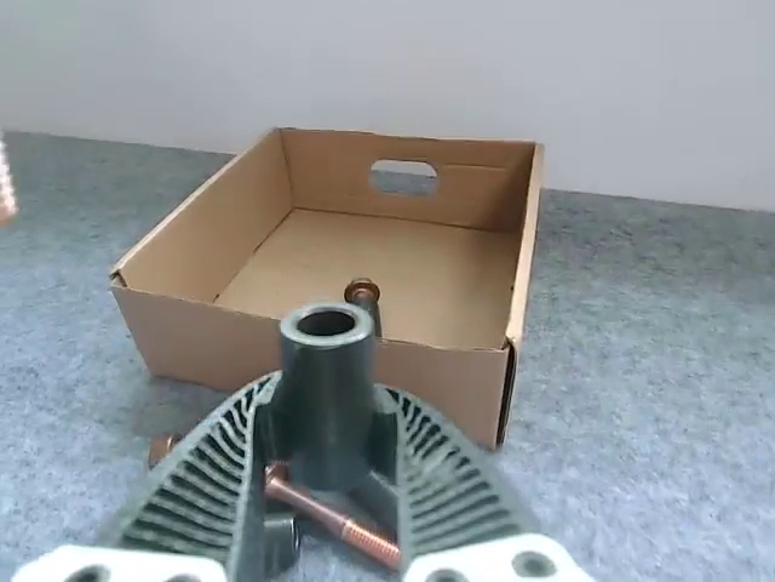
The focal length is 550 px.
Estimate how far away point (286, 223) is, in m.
0.406
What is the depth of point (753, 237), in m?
0.370
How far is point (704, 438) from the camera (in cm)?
24.4
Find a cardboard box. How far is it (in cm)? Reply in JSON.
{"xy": [248, 342], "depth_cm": 23.6}
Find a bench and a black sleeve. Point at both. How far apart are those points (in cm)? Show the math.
Bench: pixel (642, 401), depth ≈ 26.3 cm
Black sleeve: pixel (323, 388), depth ≈ 10.1 cm
Gap across the image ≈ 14.0 cm
Depth gap = 26.3 - 10.1 = 16.2 cm
Straight-line distance = √(gap across the image² + depth gap²) = √(14.0² + 16.2²) = 21.4 cm
